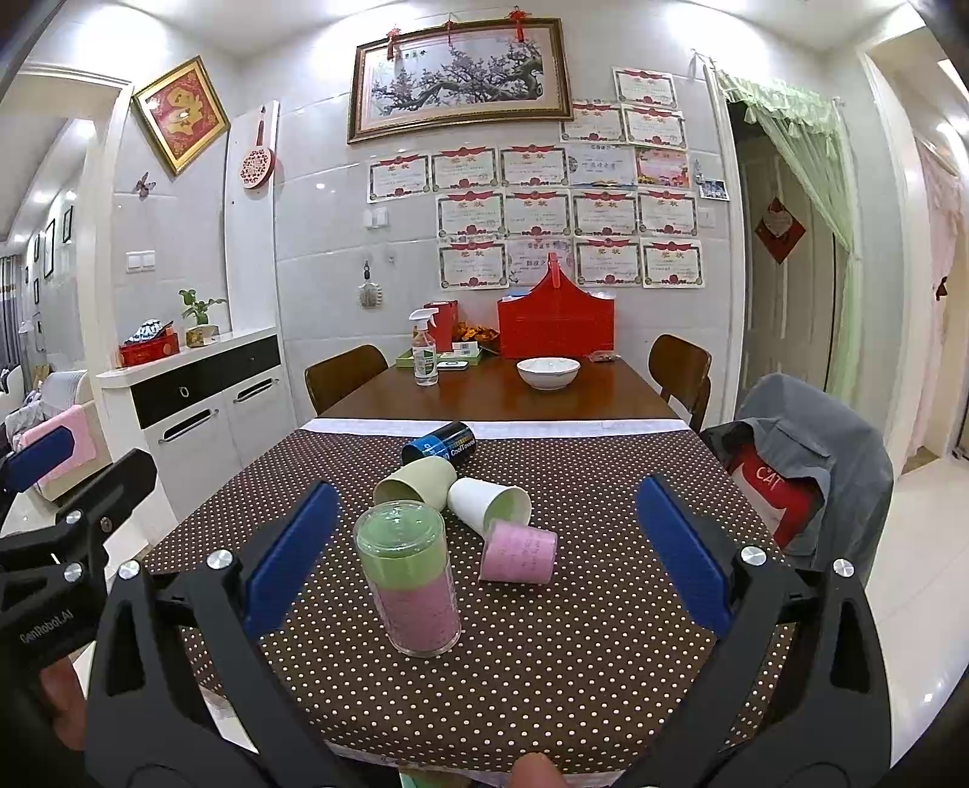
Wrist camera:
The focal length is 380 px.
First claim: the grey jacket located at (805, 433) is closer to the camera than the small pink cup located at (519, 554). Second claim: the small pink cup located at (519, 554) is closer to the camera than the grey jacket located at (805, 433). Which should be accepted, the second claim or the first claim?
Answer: the second claim
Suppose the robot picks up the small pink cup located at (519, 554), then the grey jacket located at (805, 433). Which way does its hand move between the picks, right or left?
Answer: right
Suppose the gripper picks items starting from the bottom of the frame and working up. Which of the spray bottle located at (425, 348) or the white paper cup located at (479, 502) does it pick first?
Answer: the white paper cup
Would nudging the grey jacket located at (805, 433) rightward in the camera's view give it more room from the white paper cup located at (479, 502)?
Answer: yes
